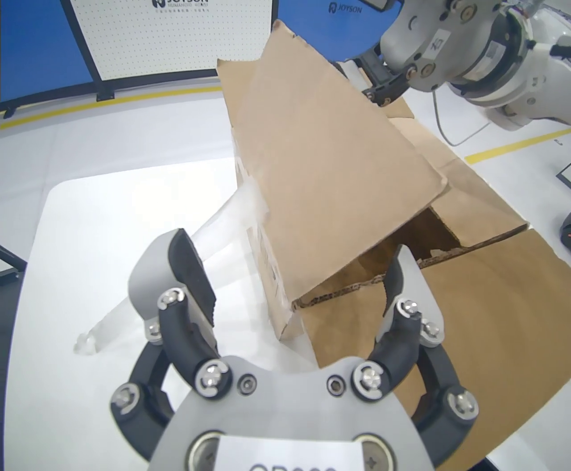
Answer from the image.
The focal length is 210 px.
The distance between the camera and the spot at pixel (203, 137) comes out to 152 centimeters.
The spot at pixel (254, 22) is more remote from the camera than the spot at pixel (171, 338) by 165 centimeters.
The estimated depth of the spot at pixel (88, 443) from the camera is 20 centimeters.
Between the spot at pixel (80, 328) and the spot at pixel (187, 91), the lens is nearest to the spot at pixel (80, 328).
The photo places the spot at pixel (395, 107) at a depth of 34 centimeters.
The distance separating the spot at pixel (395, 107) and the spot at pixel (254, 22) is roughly 218 centimeters.
